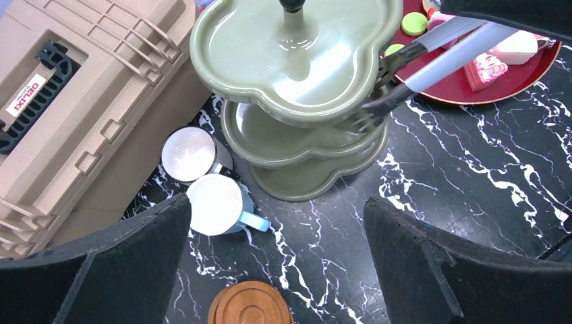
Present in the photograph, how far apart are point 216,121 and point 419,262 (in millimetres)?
493

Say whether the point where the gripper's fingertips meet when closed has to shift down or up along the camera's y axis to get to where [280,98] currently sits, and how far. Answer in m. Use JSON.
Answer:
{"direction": "up", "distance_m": 0.077}

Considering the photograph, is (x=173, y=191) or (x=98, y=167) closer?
(x=98, y=167)

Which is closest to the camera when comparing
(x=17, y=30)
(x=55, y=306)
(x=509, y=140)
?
(x=55, y=306)

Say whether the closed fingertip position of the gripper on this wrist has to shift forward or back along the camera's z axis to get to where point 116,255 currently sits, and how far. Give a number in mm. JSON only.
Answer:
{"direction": "back", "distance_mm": 67}

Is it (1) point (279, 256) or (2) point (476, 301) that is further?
(1) point (279, 256)

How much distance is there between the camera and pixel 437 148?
1.567ft

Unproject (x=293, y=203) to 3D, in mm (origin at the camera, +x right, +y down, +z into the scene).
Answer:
(22, 64, 488)

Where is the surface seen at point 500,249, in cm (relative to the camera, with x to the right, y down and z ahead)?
(32.9, 12.7, 43.2)

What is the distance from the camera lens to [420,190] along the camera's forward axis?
18.37 inches

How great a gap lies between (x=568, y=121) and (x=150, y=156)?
2.237 feet

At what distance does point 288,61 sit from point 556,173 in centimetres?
46.7

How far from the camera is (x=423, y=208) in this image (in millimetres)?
459

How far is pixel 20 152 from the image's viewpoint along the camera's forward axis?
323 mm

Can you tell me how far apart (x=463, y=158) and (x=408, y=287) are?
1.484ft

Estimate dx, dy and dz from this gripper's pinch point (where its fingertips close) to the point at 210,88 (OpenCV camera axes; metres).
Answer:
(-0.062, -0.089, 0.121)

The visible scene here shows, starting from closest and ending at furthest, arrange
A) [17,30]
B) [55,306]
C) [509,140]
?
[55,306] < [17,30] < [509,140]

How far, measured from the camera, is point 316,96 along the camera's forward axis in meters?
0.258

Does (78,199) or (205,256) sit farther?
(205,256)

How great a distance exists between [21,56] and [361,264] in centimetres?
54.1

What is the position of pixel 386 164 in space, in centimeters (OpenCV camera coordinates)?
(17.6, -0.1, 48.3)

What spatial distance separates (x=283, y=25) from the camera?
0.913ft

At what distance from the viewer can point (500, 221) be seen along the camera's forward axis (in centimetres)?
44.0

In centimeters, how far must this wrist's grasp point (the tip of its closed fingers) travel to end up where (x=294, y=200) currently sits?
32.7

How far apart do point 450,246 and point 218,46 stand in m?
0.270

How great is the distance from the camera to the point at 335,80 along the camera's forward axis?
0.262 m

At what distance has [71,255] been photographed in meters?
0.070
